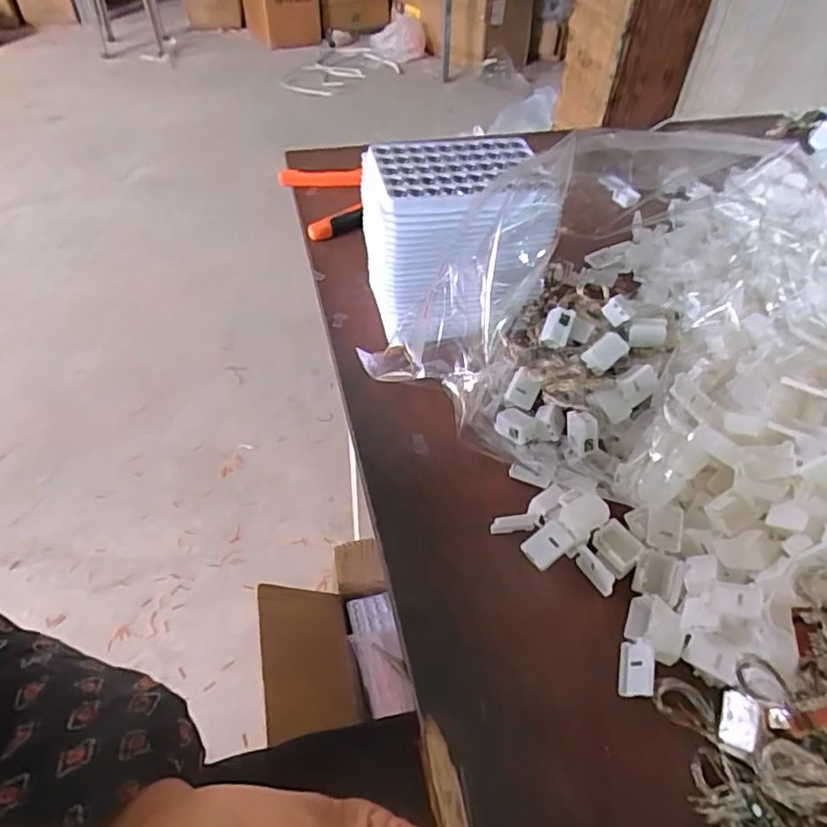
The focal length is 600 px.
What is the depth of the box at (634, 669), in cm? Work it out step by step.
Edge pixels: (638, 641), (636, 697)
Physical span ≈ 3.0 cm
Span in the image = √((638 - 636)² + (697 - 641)²) = 56 px
Distance = focal length × physical span / span in the image = 600 × 3.0 / 56 = 32.1 cm
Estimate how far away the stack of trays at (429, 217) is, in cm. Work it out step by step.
Edge pixels: (529, 144), (385, 333)
Physical span ≈ 18.5 cm
Span in the image = √((529 - 385)² + (333 - 144)²) = 238 px
Distance = focal length × physical span / span in the image = 600 × 18.5 / 238 = 46.6 cm
